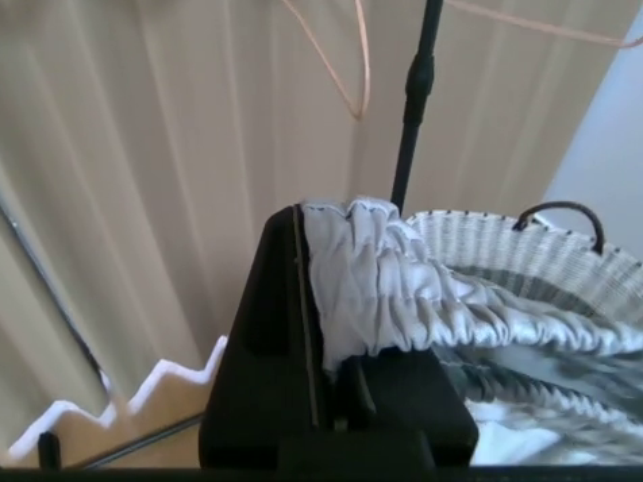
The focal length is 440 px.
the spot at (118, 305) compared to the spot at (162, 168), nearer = spot at (162, 168)
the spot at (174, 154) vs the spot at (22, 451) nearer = spot at (174, 154)
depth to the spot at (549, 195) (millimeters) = 1467
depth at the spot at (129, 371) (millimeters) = 1051
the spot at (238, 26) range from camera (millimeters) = 666
